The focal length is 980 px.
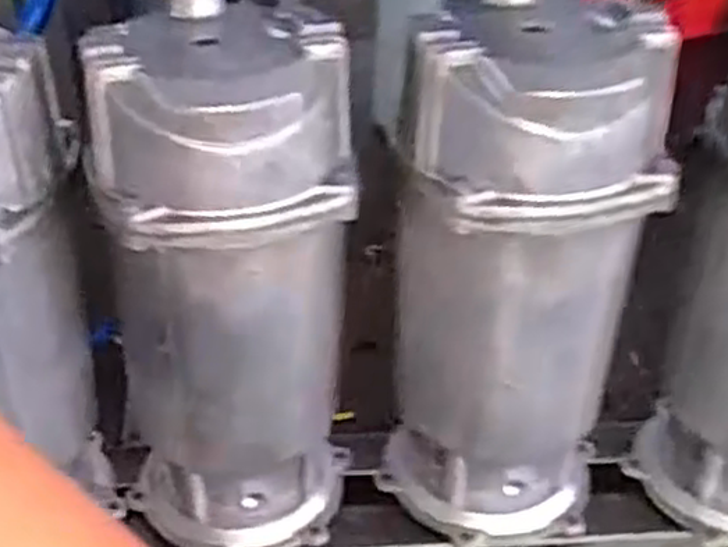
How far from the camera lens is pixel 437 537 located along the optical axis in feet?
1.927

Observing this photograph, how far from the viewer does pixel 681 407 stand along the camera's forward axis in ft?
1.925

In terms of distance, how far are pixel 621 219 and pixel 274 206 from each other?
0.539ft

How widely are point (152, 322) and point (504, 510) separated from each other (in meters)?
0.258

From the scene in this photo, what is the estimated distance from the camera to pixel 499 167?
45.4 centimetres

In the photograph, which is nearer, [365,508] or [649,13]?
[649,13]

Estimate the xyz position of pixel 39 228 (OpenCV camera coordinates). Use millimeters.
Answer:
(-152, -21, 454)

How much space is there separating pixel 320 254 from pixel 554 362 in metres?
0.141

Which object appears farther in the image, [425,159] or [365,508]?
[365,508]

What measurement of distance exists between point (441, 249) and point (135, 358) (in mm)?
166

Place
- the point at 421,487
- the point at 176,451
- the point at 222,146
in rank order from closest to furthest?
the point at 222,146 → the point at 176,451 → the point at 421,487

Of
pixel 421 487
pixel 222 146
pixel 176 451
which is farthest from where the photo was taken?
pixel 421 487

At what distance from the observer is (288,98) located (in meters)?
0.434

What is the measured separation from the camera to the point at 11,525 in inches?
10.62

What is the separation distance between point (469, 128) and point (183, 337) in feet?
0.556

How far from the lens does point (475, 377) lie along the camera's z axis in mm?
541

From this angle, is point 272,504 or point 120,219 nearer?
point 120,219

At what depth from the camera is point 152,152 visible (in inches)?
17.15

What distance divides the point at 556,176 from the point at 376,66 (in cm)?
76.5

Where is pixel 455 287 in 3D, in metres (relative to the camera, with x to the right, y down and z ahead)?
(0.046, 0.007, 0.502)

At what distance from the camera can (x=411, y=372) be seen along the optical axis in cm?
57.2

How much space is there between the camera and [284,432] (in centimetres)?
53.3

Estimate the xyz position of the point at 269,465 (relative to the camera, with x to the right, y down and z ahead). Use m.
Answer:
(-0.055, 0.111, 0.562)
